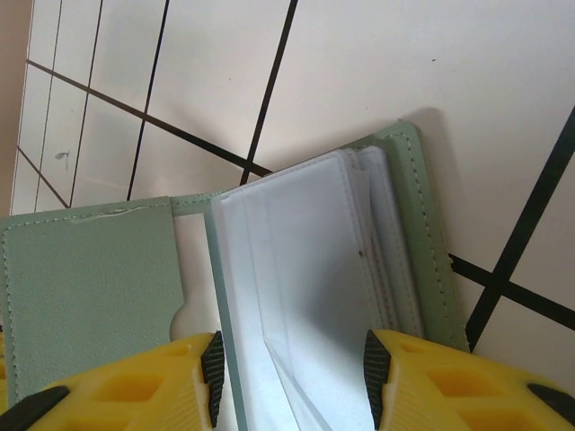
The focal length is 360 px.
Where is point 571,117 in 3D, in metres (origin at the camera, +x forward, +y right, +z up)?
(0.078, 0.063, 0.023)

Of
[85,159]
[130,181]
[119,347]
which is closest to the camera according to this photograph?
[119,347]

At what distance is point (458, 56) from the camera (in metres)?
0.094

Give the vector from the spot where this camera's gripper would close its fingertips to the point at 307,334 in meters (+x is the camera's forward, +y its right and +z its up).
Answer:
(0.012, 0.004, 0.000)

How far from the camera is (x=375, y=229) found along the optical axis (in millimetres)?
97

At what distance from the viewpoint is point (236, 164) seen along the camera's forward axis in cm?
15.4

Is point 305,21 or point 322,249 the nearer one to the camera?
point 322,249

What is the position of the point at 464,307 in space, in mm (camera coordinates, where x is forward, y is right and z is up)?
(93, 46, -23)

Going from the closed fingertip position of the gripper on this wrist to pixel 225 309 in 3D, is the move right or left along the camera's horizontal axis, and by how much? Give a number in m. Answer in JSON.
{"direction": "left", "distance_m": 0.025}

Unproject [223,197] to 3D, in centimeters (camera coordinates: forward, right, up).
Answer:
(12.8, -2.3, 0.8)

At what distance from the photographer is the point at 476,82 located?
0.299 feet

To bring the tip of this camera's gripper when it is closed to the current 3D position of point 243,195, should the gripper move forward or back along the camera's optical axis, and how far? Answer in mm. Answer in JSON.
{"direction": "forward", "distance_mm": 28}

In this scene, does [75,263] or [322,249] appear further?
[75,263]

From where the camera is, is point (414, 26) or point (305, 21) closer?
point (414, 26)

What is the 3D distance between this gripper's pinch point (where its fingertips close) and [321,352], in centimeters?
1.3

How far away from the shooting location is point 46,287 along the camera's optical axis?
0.408 feet

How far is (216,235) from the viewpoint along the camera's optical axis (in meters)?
0.131

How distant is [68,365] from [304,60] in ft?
0.452

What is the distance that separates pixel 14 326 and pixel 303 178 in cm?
11.1

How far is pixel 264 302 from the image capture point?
0.379 feet

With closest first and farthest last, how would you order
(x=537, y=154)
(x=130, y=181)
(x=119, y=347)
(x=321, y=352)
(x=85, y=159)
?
(x=537, y=154), (x=321, y=352), (x=119, y=347), (x=130, y=181), (x=85, y=159)

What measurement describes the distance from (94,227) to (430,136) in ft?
0.373

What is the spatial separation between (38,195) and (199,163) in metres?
0.285

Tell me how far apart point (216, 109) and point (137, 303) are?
0.091 metres

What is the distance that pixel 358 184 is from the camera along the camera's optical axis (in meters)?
0.097

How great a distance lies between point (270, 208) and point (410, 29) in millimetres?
67

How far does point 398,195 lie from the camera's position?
0.102 metres
